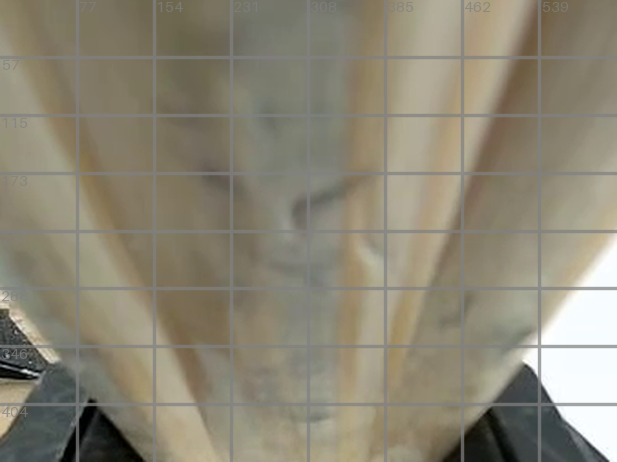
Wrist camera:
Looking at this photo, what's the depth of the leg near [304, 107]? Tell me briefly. It's about 44 millimeters away.
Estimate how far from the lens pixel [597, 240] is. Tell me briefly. Its depth is about 52 millimeters.
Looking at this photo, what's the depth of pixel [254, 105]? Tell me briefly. I'd say 44 millimeters.
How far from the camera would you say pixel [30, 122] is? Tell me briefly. It's about 45 millimeters away.
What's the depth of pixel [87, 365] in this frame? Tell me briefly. I'd say 58 millimeters.
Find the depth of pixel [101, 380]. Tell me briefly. It's roughly 59 millimeters from the lens.
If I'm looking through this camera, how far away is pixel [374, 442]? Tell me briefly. It's 65 millimeters away.
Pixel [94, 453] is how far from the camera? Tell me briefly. It's 60 millimeters away.
